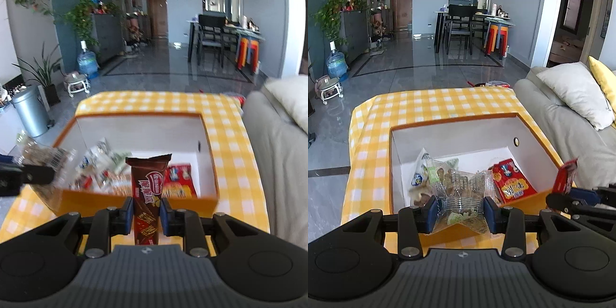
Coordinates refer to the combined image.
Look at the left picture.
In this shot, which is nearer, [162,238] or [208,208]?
[208,208]

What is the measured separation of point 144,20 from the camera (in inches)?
172.91

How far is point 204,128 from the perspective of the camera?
1.077ft

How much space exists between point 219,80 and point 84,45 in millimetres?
1877

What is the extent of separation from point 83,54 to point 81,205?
2.467m

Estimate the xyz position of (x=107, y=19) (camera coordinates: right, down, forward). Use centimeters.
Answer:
(-77.3, -235.5, 237.1)

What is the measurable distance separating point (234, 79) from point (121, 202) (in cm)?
247.9

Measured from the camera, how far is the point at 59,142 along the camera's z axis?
33.5cm

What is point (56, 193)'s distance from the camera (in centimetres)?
17.1

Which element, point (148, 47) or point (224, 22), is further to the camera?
point (148, 47)

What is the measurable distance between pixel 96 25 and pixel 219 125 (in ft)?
8.809

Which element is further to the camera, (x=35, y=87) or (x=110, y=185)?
(x=35, y=87)

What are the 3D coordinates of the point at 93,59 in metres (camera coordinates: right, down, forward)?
(-0.835, -1.329, 2.124)

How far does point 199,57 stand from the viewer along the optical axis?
8.502ft

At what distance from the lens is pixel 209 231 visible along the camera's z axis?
85 millimetres

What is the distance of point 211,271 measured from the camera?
4.5 centimetres

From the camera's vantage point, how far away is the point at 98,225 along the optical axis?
7.4 cm

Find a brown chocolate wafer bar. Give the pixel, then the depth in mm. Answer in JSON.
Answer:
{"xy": [147, 187], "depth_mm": 131}
